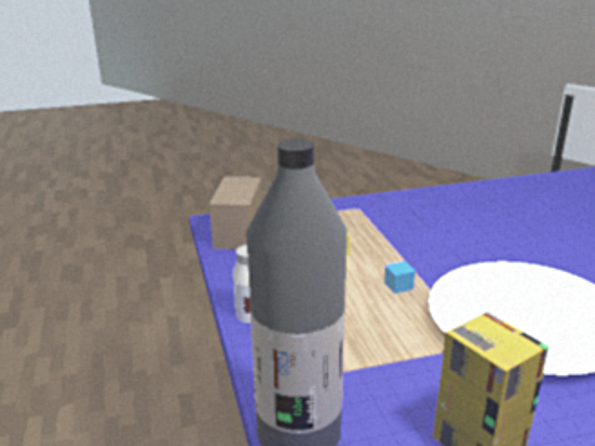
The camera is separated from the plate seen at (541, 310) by 32.7 inches.
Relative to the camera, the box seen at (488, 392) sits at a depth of 21.7 inches.
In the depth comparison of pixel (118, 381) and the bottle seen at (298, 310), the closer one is the bottle seen at (298, 310).
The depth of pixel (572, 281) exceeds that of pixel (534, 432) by 9.0 inches.
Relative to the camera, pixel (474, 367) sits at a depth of 22.0 inches.
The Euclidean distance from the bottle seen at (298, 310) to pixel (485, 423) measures 8.0 inches.
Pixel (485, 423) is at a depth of 22.3 inches.
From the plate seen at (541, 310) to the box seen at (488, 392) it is 12.6 inches.
